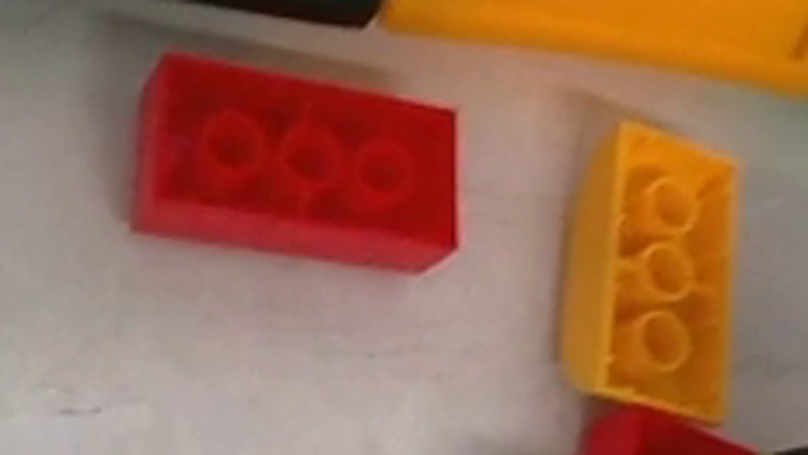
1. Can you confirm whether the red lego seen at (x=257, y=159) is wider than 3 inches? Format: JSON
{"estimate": false}
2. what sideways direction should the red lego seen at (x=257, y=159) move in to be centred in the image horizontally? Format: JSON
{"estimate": "right"}
